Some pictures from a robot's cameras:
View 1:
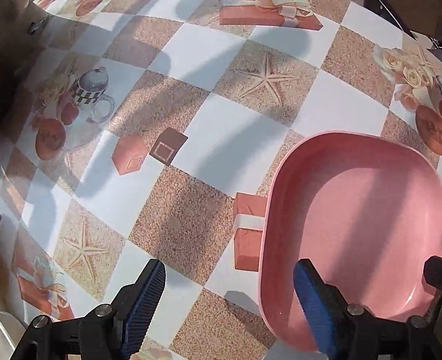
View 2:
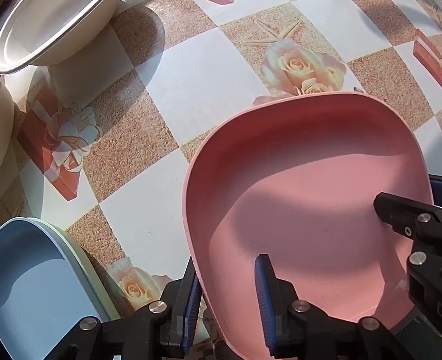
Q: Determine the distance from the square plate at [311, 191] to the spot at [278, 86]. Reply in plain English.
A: Between the square plate at [311, 191] and the spot at [278, 86], the distance is 6.5 cm.
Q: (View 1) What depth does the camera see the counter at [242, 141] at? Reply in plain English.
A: The distance from the camera to the counter at [242, 141] is 20.6 cm.
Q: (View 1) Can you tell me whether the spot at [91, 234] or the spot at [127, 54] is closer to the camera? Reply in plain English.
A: Measured from the camera, the closer of the spot at [91, 234] and the spot at [127, 54] is the spot at [91, 234].
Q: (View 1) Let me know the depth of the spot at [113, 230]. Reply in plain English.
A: The camera's distance to the spot at [113, 230] comes out to 20.5 cm.
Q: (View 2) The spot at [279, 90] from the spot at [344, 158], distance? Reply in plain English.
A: Between the spot at [279, 90] and the spot at [344, 158], the distance is 5.5 cm.
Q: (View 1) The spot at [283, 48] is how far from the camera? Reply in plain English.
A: The spot at [283, 48] has a depth from the camera of 21.6 cm.
